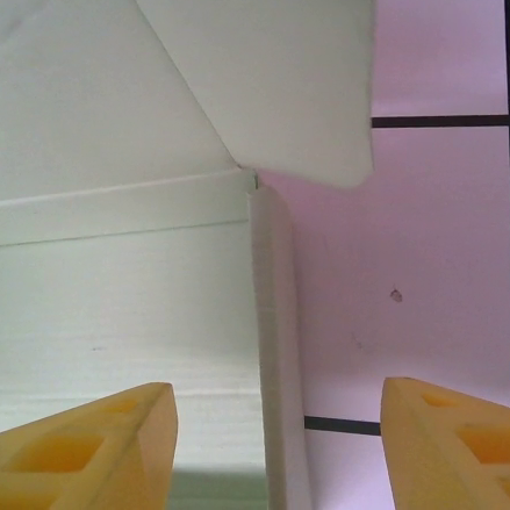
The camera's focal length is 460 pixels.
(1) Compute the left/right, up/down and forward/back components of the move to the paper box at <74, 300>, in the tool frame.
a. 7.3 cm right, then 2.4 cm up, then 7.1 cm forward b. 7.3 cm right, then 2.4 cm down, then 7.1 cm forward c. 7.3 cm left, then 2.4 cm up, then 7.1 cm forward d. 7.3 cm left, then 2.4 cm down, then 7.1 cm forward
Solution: d
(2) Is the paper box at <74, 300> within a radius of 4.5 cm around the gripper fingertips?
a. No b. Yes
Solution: a
